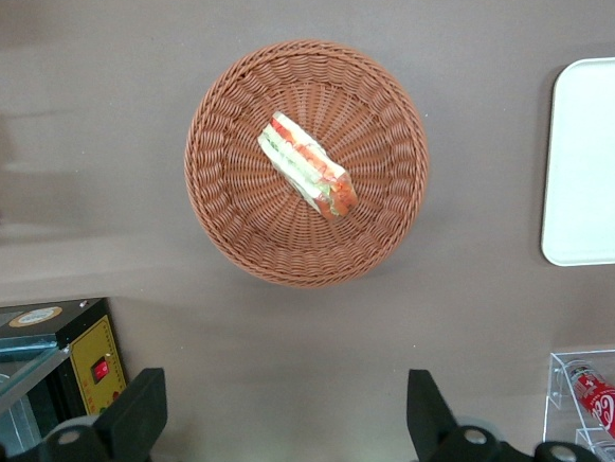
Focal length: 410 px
> Quick one: depth of point (58, 90) in mm? Answer in a sentence.
Point (58, 90) has a depth from the camera of 548 mm.
> Which is closer to where the photo was taken from, point (350, 379) or point (287, 114)? Answer in a sentence.
Depth-wise, of point (350, 379) and point (287, 114), the nearer is point (287, 114).
> please estimate depth for point (340, 255)
Give it in mm. Answer in a sentence.
The photo places point (340, 255) at a depth of 549 mm.
> If I'm looking through this camera, how far away is point (601, 236) in mm? Answer in a sentence.
The distance between the camera and point (601, 236) comes out to 549 mm.
